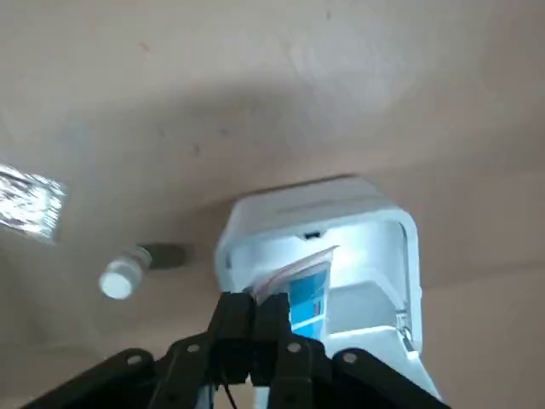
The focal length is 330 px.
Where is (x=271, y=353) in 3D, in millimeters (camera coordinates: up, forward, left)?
(-48, 108, 1)

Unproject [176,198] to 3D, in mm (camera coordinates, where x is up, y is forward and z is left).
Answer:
(10, 354, 106)

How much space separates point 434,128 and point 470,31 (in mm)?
92

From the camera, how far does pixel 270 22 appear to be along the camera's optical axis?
0.301 metres

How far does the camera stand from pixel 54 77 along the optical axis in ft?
1.025

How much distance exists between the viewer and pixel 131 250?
372 millimetres

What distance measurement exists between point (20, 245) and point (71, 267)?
2.34 inches

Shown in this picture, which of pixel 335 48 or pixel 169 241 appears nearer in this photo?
pixel 335 48

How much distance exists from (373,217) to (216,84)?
194 mm

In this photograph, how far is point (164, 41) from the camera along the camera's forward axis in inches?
11.99

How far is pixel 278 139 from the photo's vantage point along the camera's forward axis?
1.102 ft

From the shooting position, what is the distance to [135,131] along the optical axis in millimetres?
331

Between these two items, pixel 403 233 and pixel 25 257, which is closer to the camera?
pixel 403 233

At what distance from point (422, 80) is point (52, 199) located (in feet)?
1.321

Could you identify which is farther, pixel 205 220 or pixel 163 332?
pixel 163 332

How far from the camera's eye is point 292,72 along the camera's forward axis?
0.316m

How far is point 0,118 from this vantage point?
1.062 ft
